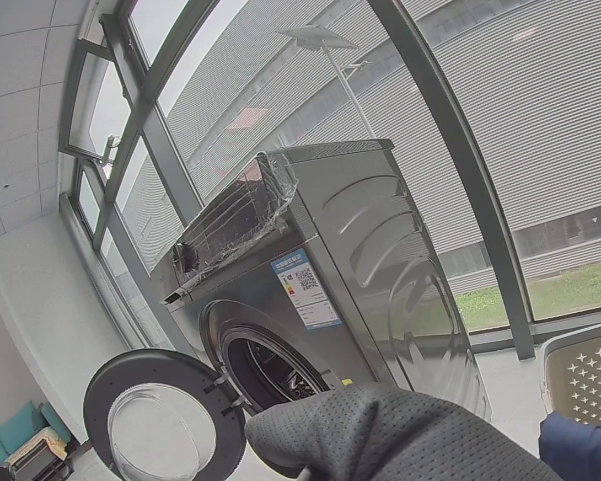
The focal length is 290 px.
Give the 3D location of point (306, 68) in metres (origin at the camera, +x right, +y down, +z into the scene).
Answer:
(0.004, -0.695, 1.095)

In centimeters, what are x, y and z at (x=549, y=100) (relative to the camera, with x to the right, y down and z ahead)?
(70.5, -45.9, 62.7)

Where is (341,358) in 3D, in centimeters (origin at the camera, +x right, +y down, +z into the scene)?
(5.5, 16.5, 37.7)

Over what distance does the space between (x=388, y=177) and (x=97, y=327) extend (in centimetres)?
421.2

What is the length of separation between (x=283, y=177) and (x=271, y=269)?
0.13 metres

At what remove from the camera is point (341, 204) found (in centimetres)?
42.1

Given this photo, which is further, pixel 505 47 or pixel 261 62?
pixel 261 62

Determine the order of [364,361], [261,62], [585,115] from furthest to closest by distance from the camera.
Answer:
[261,62], [585,115], [364,361]

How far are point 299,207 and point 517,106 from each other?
0.82 metres

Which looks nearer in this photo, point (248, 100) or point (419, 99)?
point (419, 99)

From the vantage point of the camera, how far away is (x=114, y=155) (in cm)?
237.0

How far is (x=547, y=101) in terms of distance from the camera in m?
0.63

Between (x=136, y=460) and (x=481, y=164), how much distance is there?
1296mm

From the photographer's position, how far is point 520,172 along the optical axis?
74.4 cm

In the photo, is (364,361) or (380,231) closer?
(364,361)

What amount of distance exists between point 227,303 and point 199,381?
29.3cm

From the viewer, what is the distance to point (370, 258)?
1.394 feet

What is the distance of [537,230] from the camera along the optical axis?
0.75 meters

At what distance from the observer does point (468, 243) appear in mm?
899

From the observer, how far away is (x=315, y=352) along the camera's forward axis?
1.347 ft

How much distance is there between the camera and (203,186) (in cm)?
176.6

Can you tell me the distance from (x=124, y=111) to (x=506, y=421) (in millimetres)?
2825

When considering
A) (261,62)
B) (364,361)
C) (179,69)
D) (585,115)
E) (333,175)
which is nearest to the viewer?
(364,361)
